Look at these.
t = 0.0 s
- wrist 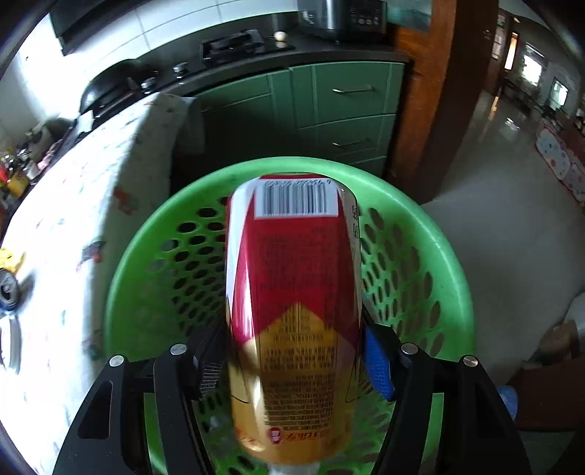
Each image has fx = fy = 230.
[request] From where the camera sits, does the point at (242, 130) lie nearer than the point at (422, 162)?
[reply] Yes.
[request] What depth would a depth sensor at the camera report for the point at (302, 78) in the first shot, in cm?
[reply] 47.8
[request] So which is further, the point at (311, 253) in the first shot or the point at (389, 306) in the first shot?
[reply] point at (389, 306) in the first shot
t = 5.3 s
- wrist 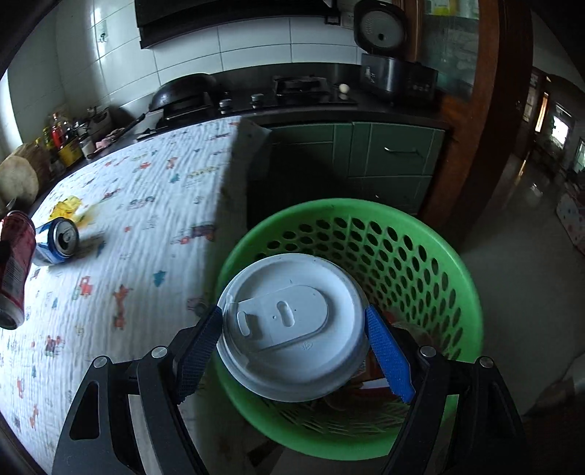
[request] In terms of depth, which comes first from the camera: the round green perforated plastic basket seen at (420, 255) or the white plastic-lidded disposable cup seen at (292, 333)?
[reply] white plastic-lidded disposable cup
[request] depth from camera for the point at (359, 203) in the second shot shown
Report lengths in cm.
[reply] 26.8
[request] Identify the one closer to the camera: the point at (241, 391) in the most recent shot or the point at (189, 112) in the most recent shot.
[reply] point at (241, 391) in the most recent shot
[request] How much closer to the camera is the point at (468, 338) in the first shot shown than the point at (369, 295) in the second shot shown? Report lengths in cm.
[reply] 25.9
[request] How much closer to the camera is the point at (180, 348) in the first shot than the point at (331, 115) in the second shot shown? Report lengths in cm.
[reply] 49.9
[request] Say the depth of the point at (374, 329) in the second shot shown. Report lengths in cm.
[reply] 9.9
